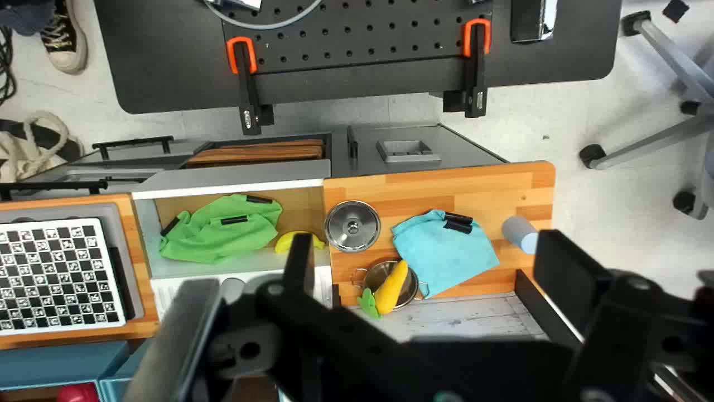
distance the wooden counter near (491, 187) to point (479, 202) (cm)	3.4
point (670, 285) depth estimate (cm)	144.0
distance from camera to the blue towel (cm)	73.0
